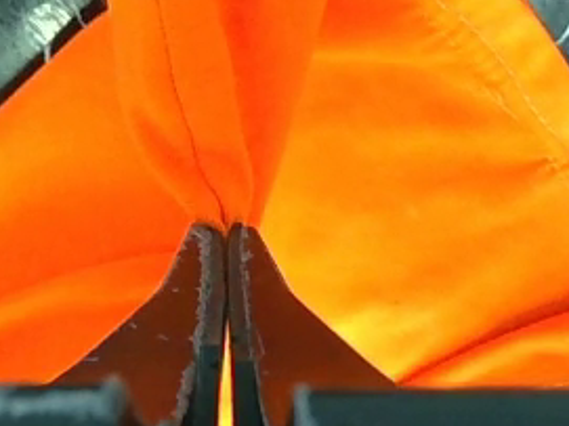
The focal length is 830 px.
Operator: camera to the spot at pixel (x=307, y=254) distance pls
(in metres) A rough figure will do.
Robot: 0.22 metres.
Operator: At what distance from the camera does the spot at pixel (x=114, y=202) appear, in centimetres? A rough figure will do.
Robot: 20 centimetres.
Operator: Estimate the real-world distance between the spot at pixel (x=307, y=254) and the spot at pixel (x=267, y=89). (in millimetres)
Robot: 78 millimetres.
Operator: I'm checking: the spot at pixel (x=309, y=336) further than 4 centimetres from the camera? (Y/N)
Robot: Y.
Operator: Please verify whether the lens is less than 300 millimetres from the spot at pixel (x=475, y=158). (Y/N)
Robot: Y.
